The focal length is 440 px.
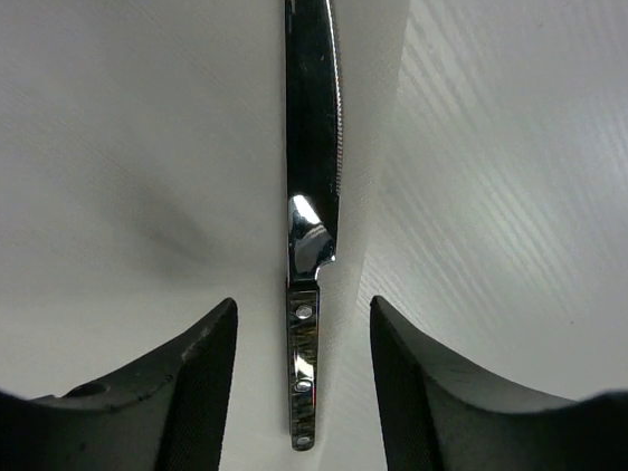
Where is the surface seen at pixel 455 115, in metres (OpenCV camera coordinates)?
(0.044, -0.038, 0.138)

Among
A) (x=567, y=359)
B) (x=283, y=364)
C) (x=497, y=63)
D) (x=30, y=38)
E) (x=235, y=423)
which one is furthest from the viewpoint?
(x=567, y=359)

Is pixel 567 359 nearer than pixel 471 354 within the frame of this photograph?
No

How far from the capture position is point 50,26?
101 mm

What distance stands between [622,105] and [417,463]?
0.140 m

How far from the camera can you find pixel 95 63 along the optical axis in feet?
0.355

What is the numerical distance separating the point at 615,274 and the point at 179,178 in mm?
202

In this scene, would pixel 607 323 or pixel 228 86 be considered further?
pixel 607 323

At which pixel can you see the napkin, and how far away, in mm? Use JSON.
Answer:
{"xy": [108, 140], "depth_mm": 120}

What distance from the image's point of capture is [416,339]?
0.329ft

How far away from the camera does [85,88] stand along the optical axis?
111 millimetres

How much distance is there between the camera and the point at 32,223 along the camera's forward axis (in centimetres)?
13.1

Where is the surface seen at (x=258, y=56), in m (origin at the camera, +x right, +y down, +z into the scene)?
(-0.015, -0.047, 0.115)

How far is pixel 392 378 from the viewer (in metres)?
0.100

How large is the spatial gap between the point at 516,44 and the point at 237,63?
0.081 m

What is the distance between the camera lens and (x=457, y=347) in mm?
219

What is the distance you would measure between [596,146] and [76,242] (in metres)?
0.181

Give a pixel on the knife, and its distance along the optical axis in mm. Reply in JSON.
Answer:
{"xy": [308, 173], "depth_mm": 137}

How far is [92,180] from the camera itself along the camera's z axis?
0.126 metres
